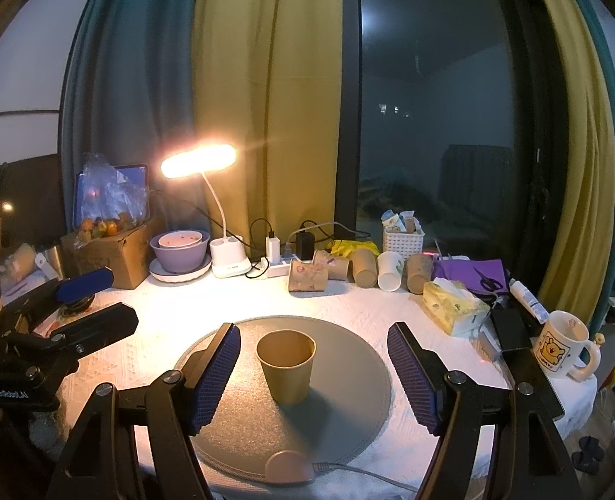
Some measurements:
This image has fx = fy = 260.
estimated 3D distance, the counter located at (160, 314) to pixel (324, 129) (millimeters): 552
closer to viewer pixel (440, 377) vs pixel (351, 389): pixel (440, 377)
the grey mat located at (342, 418) depth (from camera) (millimeters): 258
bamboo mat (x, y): not in frame
